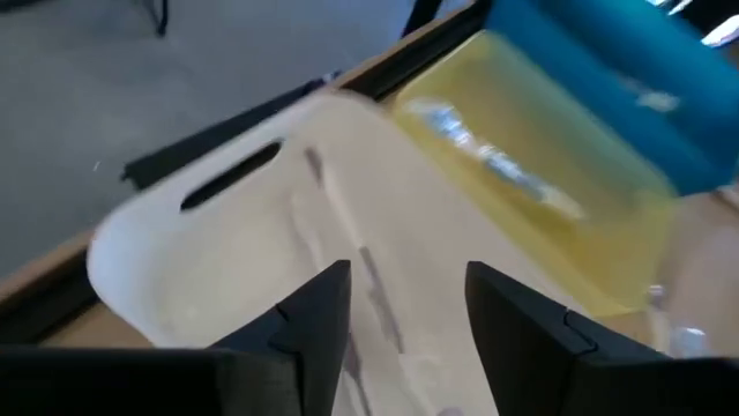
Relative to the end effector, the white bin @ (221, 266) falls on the left.
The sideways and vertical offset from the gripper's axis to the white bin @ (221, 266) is 0.094 m left and 0.043 m down.
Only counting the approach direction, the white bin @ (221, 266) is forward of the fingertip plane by 0.085 m.
